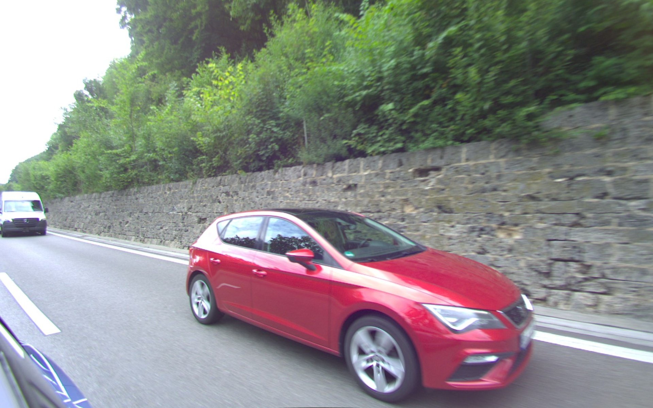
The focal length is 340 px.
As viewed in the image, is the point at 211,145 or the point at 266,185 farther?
the point at 211,145

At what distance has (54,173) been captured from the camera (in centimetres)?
2846

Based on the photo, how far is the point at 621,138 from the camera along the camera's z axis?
4.51 meters

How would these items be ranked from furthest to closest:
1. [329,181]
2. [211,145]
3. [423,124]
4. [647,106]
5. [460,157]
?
[211,145], [329,181], [423,124], [460,157], [647,106]

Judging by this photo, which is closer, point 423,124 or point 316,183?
point 423,124

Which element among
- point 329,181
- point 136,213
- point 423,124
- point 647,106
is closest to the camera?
point 647,106

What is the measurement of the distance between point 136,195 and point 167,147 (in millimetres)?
3780

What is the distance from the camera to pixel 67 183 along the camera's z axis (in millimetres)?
26266

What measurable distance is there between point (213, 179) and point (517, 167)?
9.06m

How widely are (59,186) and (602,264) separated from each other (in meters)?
33.6

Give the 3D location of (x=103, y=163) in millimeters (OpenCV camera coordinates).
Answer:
(-13131, -2310, 20426)

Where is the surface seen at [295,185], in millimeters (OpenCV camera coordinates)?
(-661, -411, 8483)

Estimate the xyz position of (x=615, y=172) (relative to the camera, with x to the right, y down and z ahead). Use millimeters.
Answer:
(3794, -376, 4379)

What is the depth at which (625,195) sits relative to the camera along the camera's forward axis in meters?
4.38

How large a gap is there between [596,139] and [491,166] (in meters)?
1.35

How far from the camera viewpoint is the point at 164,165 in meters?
14.2

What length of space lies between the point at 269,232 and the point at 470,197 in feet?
11.1

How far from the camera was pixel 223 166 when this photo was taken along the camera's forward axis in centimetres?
1177

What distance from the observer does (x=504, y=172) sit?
537 cm

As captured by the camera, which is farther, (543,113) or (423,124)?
(423,124)

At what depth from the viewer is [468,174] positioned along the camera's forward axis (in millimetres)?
5738

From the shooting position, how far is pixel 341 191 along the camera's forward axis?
7448 millimetres

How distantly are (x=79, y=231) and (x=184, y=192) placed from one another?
13.2 meters
